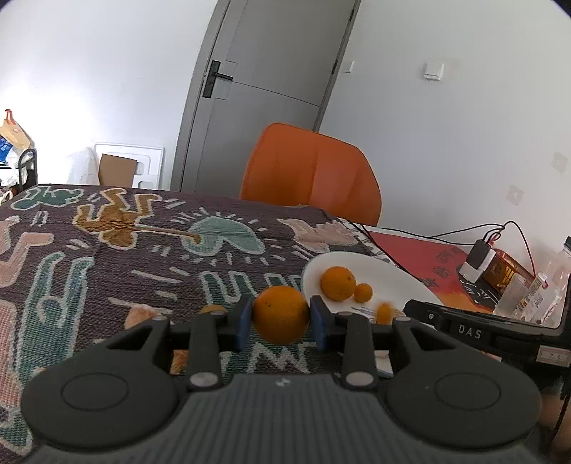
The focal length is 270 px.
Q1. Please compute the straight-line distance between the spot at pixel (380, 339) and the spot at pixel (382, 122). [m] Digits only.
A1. 1.330

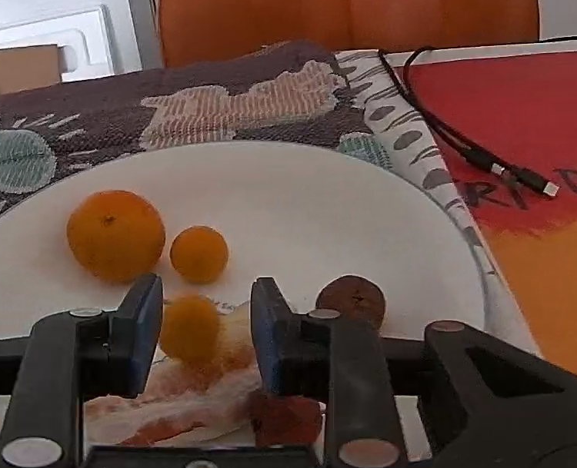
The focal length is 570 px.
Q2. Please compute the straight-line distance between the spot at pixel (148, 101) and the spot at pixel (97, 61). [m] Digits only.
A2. 1.342

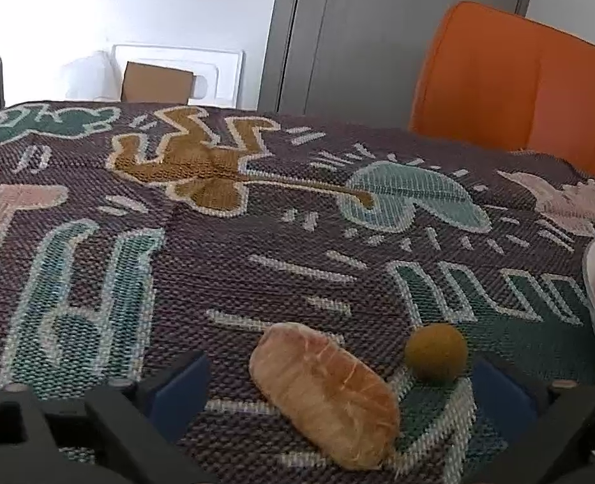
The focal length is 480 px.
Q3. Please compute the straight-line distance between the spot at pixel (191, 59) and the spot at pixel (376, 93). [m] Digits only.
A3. 0.667

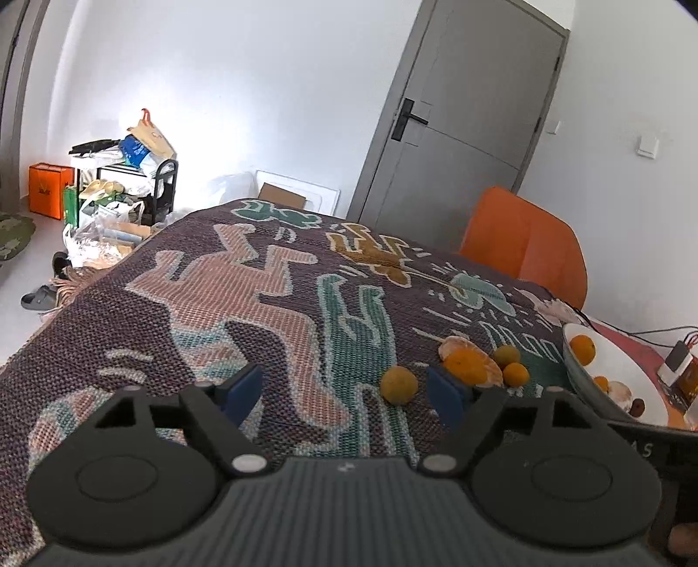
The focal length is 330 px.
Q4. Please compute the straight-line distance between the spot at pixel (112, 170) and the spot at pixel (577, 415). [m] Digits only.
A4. 2.039

